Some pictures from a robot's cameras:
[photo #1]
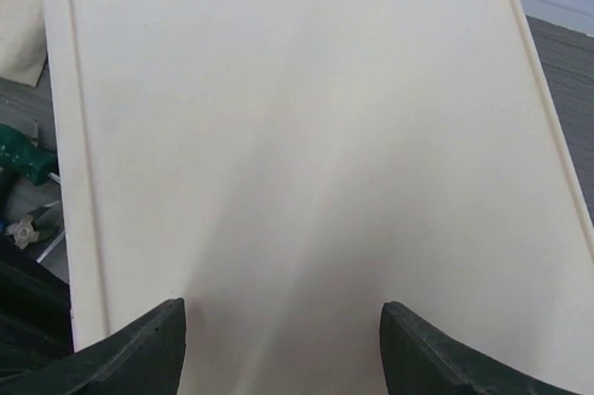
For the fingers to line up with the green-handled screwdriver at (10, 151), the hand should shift 22.5 centimetres to the left.
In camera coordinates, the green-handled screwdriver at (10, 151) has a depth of 38.7 centimetres.
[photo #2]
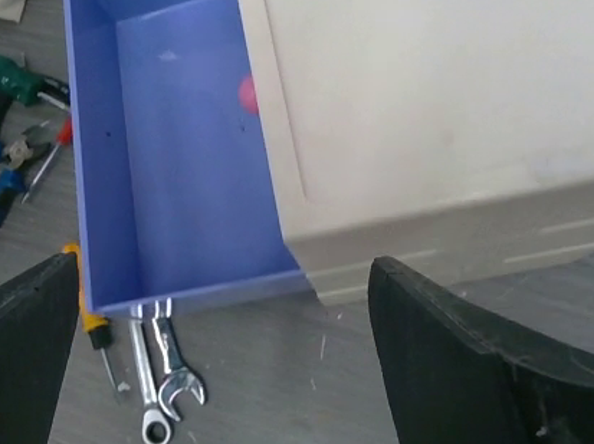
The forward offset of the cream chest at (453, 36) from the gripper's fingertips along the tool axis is 8.5 centimetres.
